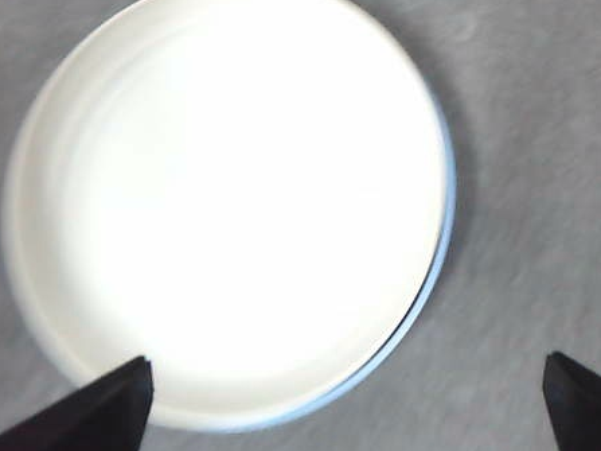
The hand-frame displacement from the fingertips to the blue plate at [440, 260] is 1.5 inches right, 1.4 inches down and 5.3 inches forward.
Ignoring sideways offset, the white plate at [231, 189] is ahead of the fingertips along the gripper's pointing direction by 7.6 inches.
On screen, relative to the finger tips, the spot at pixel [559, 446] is lower.
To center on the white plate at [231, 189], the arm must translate left.
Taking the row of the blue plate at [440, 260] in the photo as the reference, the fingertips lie below it.
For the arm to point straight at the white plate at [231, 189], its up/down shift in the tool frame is 0.9 inches down.
